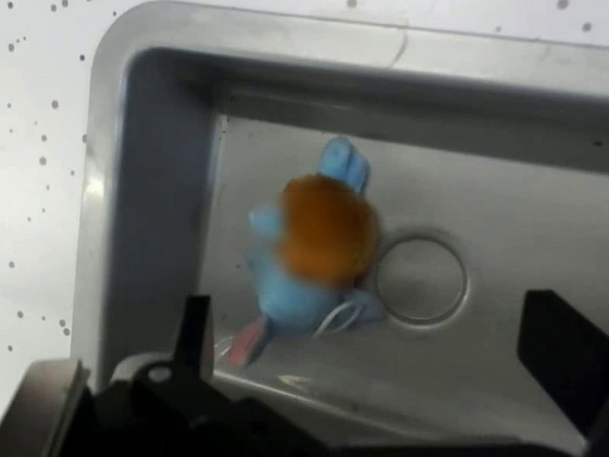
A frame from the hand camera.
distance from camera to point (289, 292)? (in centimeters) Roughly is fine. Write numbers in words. Twenty-four centimetres.
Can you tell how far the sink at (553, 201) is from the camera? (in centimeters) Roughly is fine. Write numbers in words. Twenty-three centimetres.
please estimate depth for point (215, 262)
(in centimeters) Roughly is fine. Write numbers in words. Twenty-seven centimetres.
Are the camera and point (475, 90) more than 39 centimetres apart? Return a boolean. False
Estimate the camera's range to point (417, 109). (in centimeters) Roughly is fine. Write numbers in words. Twenty-three centimetres.
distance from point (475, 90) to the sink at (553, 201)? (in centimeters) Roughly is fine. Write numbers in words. Seven centimetres.
